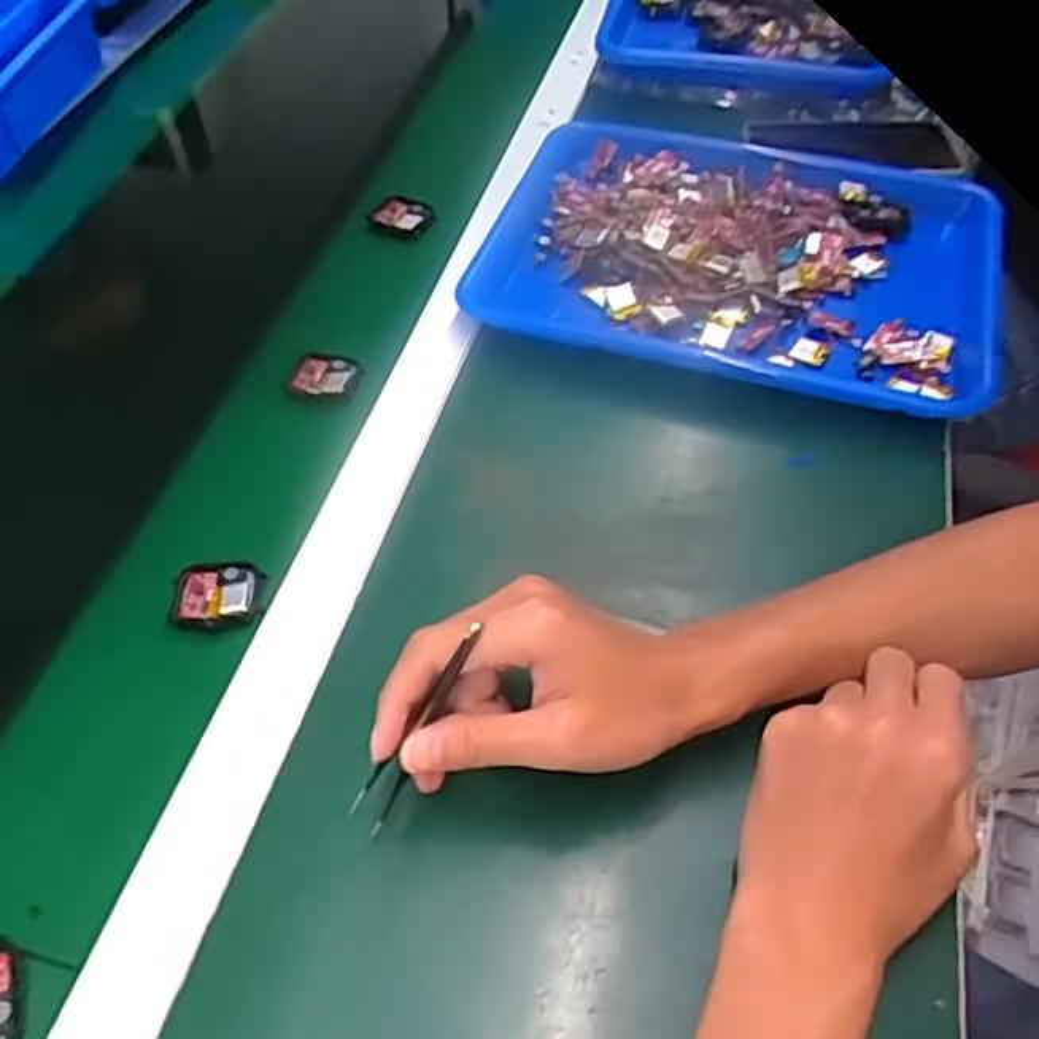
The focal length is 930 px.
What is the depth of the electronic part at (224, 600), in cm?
49.1
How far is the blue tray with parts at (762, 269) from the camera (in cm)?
64.1
